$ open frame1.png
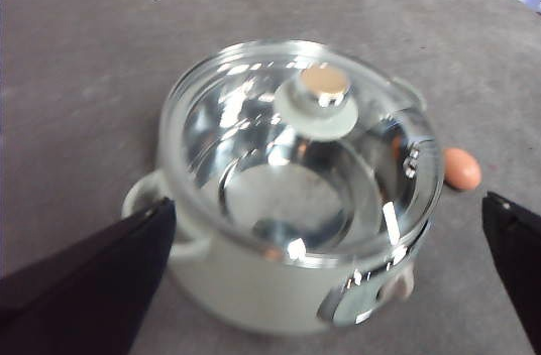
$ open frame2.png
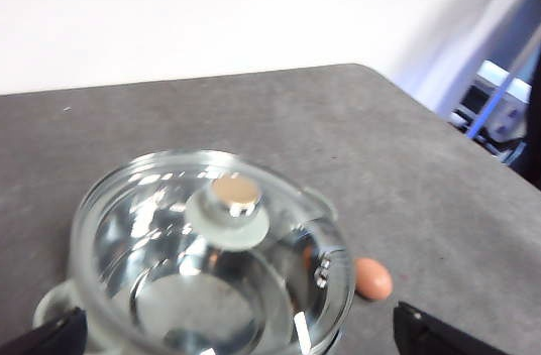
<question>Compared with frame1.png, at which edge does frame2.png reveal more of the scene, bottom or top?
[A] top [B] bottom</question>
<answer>[A]</answer>
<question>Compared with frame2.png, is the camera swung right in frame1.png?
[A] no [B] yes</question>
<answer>[A]</answer>
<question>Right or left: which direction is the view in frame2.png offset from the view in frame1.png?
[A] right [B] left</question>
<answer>[A]</answer>
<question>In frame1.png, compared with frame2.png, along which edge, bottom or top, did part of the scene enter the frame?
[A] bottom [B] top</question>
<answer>[A]</answer>
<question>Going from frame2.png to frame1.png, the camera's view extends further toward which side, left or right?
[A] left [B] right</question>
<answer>[A]</answer>
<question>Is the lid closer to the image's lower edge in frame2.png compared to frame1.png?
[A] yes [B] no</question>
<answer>[A]</answer>
